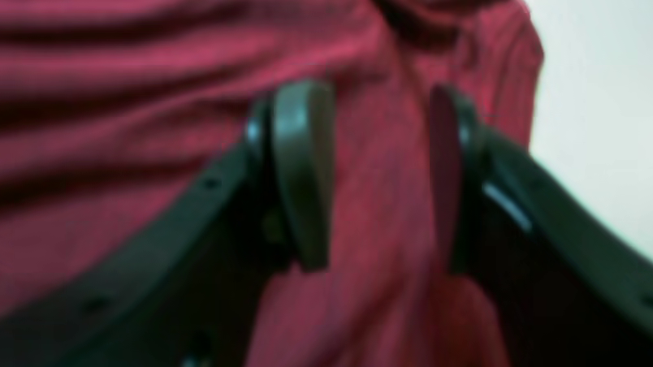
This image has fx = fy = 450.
Input: Depth reading at the surface at [497, 196]?
Output: About 7.9 cm.
Input: Depth reading at the surface at [598, 121]?
Output: About 18.4 cm.
Input: Depth reading at the surface at [97, 119]?
Output: About 16.1 cm.
Input: Depth reading at the surface at [538, 88]?
Output: About 18.4 cm.
Input: Depth reading at the surface at [531, 200]?
Output: About 7.2 cm.
Input: Depth reading at the surface at [498, 26]?
Output: About 17.9 cm.
Input: Along the viewing direction, how far away is the surface at [560, 236]?
Output: About 6.4 cm.
